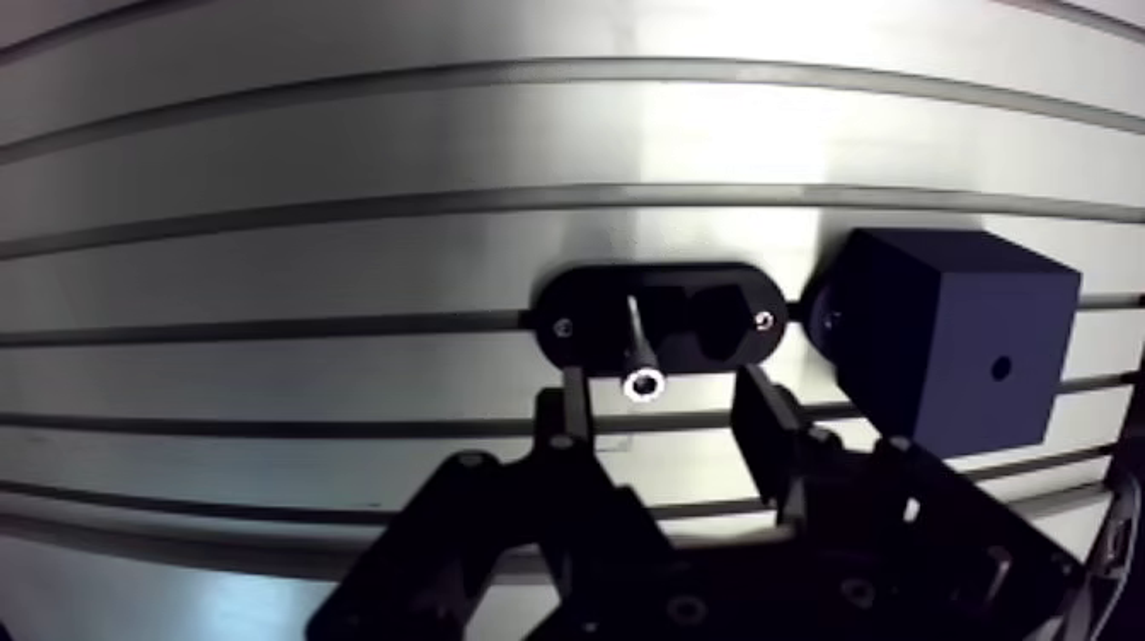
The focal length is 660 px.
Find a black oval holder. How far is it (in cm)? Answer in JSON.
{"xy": [660, 319], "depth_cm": 25.8}
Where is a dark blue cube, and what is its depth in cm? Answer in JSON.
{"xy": [955, 350], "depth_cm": 19.9}
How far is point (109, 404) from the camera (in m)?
0.283
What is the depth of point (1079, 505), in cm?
29.9
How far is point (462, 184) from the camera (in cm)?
24.9
